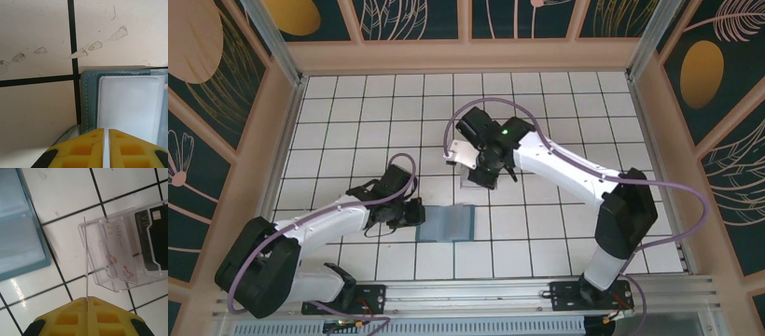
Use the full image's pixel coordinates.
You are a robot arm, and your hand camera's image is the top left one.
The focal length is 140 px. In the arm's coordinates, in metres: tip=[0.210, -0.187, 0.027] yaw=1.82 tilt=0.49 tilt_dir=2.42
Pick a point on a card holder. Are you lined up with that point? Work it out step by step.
Card holder: at (133, 105)
Spot straight below the gripper: (99, 125)
Error right in the picture ≈ 0.028 m
Error up in the picture ≈ 0.013 m
Picture right, in the arm's axes = (cos(yaw), sin(yaw)) = (cos(1.82), sin(1.82)) = (-0.247, 0.969)
Picture up, in the arm's axes = (-sin(yaw), cos(yaw)) = (-0.969, -0.247)
Move = error right · picture right + error up · picture up = 0.028 · (-0.247, 0.969) + 0.013 · (-0.969, -0.247) = (-0.020, 0.024) m
Target = tip + move = (0.210, -0.187) + (-0.020, 0.024) = (0.190, -0.163) m
Distance to move = √((-0.020)² + 0.024²) = 0.031 m
Lined up (within 0.02 m)? 0.031 ≥ 0.02, so no
